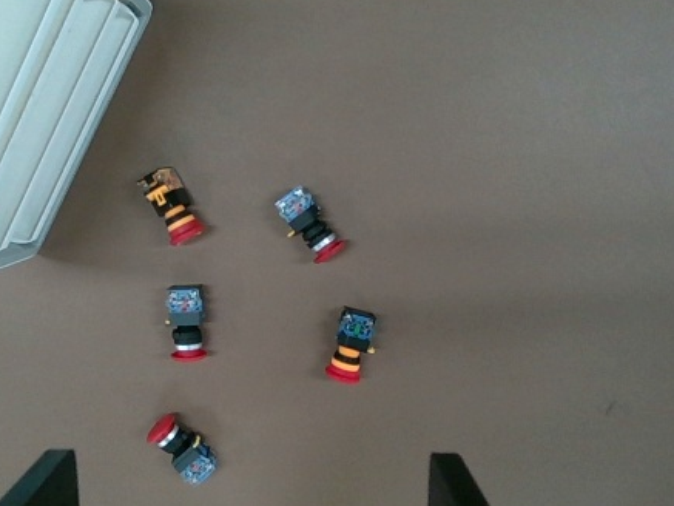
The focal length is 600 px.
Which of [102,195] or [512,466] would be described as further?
[512,466]

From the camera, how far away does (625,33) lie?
0.629 metres

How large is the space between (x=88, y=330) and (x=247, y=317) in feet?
0.573

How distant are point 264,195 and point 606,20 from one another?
0.389 metres

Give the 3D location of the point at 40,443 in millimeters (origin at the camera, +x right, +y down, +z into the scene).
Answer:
(-335, 216, 645)

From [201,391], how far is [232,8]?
40.5cm

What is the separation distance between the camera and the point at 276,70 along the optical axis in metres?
0.608

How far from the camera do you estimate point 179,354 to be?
61.6cm

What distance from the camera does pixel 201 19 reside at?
1.950ft

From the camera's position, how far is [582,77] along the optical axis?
2.074 ft

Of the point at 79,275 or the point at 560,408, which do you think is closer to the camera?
the point at 79,275

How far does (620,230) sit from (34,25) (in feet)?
1.923

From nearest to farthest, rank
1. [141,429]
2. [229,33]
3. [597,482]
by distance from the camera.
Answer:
1. [229,33]
2. [141,429]
3. [597,482]

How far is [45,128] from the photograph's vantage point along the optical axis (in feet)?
1.629

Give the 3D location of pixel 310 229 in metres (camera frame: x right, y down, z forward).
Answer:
(-0.028, -0.024, 0.608)

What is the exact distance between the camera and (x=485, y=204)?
0.643 metres

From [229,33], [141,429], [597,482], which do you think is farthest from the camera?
[597,482]

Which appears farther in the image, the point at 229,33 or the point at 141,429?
the point at 141,429

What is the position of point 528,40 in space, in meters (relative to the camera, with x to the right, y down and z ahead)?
(0.192, -0.215, 0.623)

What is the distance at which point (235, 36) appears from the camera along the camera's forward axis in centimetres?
60.0

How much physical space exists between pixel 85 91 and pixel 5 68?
0.174 metres

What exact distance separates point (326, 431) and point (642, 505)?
14.81 inches

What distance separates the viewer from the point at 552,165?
64.3cm
